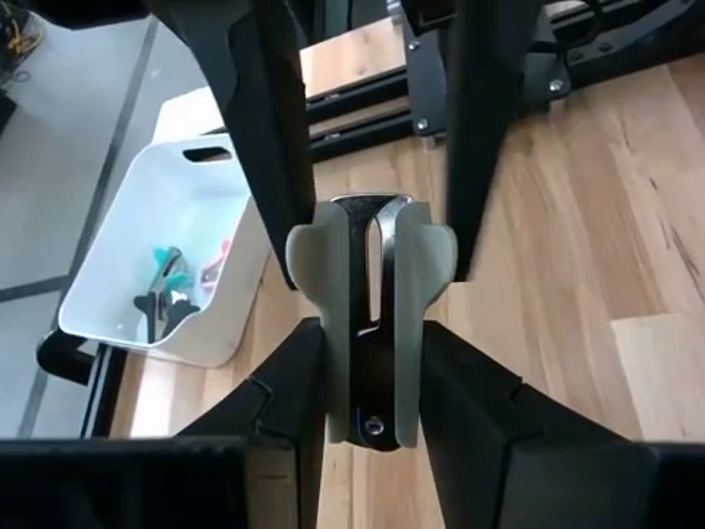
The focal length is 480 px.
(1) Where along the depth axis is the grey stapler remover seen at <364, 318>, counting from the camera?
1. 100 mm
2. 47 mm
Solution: 1
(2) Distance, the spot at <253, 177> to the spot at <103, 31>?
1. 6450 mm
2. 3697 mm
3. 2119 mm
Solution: 2
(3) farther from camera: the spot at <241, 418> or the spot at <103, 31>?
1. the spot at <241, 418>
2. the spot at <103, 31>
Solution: 2
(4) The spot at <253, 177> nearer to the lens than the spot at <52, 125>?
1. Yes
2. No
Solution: 1
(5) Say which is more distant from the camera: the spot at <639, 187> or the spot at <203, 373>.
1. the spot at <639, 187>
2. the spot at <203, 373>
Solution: 2
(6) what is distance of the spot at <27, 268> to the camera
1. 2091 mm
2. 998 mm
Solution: 1
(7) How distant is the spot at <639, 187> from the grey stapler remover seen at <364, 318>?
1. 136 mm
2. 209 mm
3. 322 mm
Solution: 3
